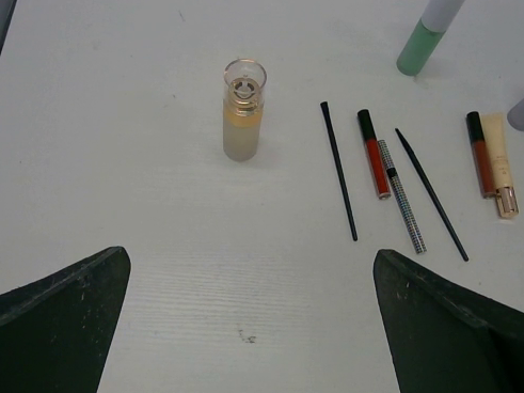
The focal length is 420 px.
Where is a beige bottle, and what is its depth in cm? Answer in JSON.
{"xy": [242, 111], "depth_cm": 35.2}
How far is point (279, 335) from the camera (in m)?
0.376
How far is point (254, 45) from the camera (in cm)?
49.0
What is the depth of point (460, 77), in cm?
50.1
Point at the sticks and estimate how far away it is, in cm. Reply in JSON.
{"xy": [401, 197], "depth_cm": 43.1}
